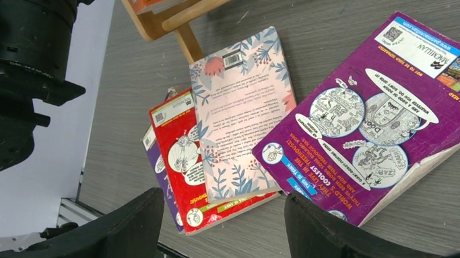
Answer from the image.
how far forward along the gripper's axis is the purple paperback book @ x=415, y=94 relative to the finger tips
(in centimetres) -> 12.3
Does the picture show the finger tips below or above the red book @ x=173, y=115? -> below
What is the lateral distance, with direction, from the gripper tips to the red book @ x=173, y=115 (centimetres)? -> 7.5 left
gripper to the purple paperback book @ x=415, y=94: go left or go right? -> right
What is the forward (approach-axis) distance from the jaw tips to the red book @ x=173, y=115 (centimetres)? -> 23.7
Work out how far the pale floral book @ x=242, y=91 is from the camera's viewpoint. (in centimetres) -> 36.1
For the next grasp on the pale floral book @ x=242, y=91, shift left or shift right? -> right
